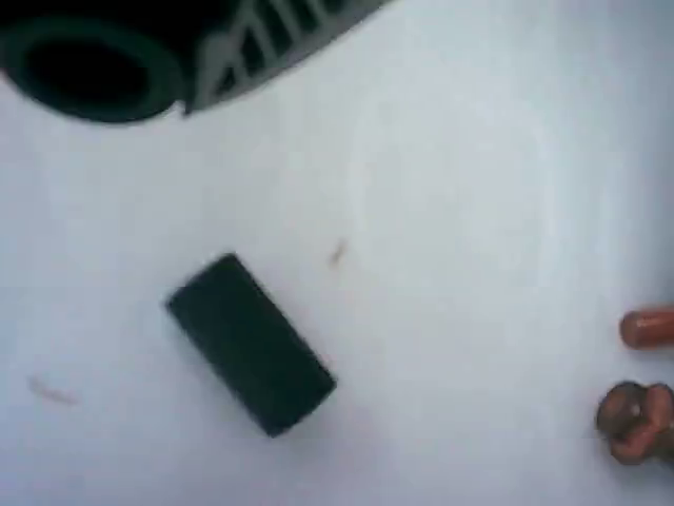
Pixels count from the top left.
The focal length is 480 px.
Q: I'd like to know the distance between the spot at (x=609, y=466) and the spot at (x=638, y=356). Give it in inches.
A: Just about 2.6 inches.
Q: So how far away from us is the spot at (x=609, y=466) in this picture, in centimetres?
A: Roughly 25.6 centimetres from the viewpoint.
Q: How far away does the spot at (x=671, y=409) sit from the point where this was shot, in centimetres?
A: Maybe 22.9 centimetres.
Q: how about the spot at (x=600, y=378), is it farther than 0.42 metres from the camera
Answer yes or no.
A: no
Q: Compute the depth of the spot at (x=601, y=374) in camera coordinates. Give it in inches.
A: 9.6 inches from the camera.
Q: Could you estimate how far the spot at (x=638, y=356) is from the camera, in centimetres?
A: 23.8 centimetres from the camera.
